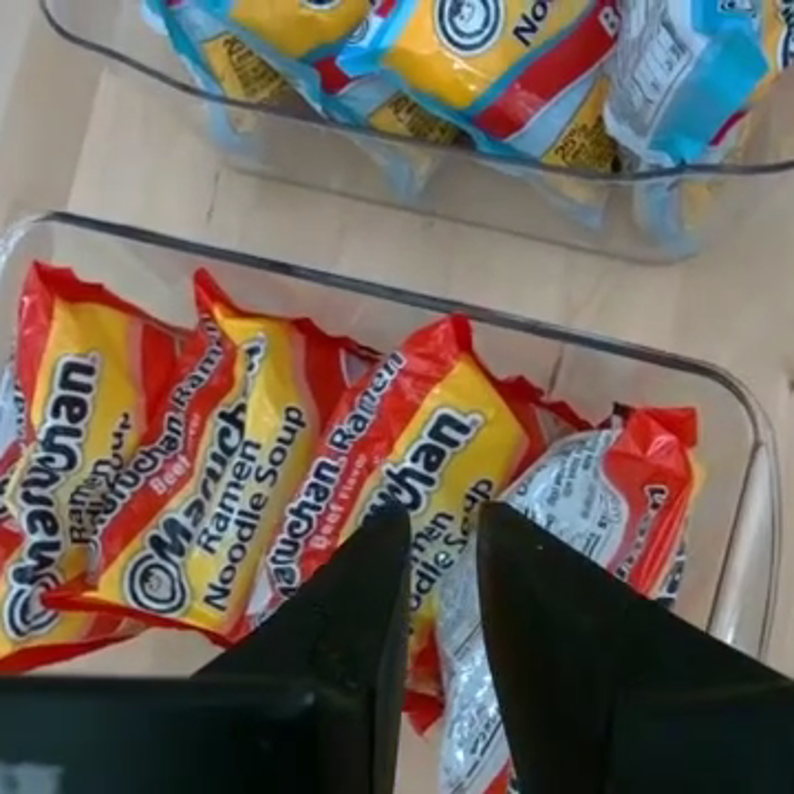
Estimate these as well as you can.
**Question:** Is the blue-edged Maruchan packet near [495, 62] still farther away than 7 cm along the line the tool tip is pointing? Write 1 for yes and 0 for no.
**Answer:** 1

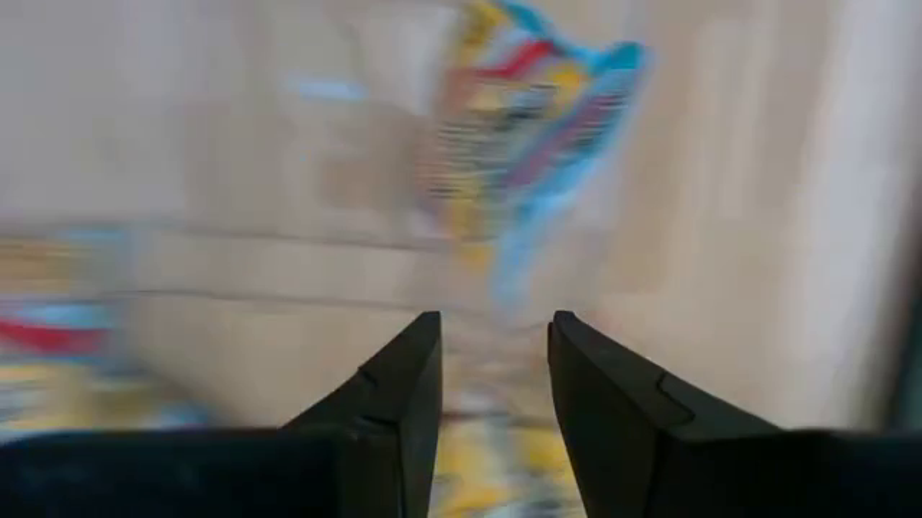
**Question:** Is the blue Maruchan noodle packet near [539, 94] still farther away than 30 cm along the line the tool tip is pointing? Write 1 for yes and 0 for no.
**Answer:** 0

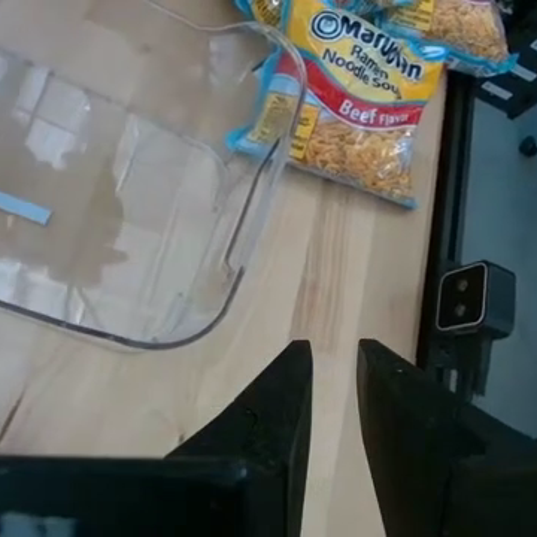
**Question:** Is the packet near [373, 72] still farther away than 20 cm along the line the tool tip is pointing? Write 1 for yes and 0 for no.
**Answer:** 1

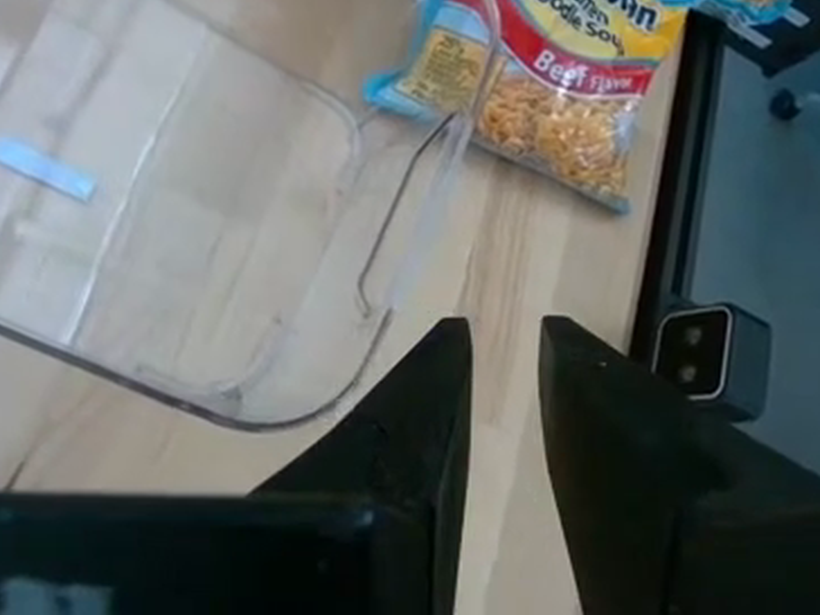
**Question:** Is the yellow Maruchan noodle packet near [593, 28] still farther away than 12 cm along the line the tool tip is pointing? Write 1 for yes and 0 for no.
**Answer:** 1

